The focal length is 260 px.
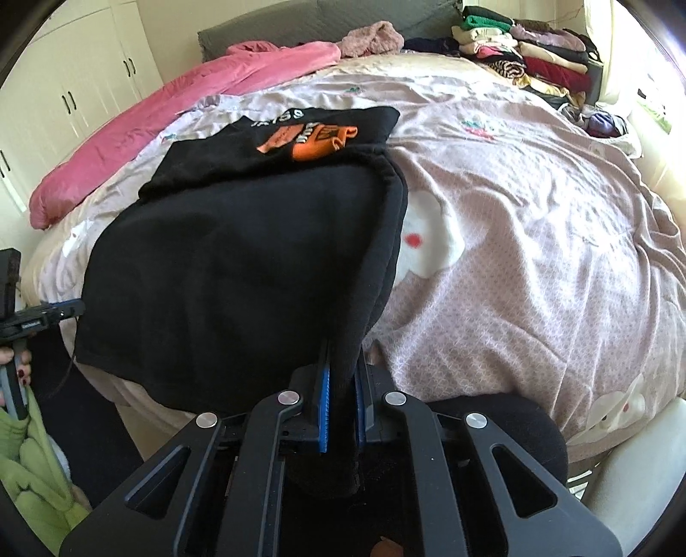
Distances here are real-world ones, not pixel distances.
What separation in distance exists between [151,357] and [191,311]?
0.061 m

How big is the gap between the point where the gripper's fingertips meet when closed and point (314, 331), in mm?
33

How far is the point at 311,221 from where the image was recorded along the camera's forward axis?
0.652ft

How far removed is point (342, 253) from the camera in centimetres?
17.7

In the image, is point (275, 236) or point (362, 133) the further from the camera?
point (362, 133)

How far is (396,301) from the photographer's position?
0.164 meters

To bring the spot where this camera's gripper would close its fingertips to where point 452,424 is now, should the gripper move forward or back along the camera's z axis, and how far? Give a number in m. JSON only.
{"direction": "back", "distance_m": 0.060}

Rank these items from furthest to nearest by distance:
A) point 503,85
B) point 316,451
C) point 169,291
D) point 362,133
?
point 503,85 → point 362,133 → point 169,291 → point 316,451

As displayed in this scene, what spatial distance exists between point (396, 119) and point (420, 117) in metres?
0.046

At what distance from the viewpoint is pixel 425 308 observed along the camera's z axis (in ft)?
0.499

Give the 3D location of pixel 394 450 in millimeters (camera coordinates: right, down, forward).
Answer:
(15, 50, 64)

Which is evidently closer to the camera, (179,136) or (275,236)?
(275,236)

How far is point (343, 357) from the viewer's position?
10.7 cm

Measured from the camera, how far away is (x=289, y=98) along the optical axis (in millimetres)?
467

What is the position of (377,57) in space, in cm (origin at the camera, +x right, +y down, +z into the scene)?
(20.1, -123.3, 104.9)

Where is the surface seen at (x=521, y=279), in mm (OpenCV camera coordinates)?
(116, -1, 141)

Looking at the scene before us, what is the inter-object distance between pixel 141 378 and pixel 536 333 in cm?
30.2

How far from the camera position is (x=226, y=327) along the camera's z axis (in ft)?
0.552

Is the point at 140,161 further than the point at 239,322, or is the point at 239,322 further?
the point at 140,161

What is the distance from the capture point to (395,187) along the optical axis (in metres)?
0.196

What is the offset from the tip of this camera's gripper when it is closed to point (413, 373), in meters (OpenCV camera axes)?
(0.039, 0.015, 0.008)

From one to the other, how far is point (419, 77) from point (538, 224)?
23.41 inches

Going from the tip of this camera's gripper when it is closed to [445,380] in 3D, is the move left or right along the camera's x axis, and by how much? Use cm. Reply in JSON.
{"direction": "right", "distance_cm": 5.6}

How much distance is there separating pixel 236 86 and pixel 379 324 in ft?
3.467

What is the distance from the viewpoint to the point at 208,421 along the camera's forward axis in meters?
0.064

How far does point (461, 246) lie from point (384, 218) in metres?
0.057

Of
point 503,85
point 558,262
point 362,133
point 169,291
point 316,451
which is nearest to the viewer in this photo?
point 316,451
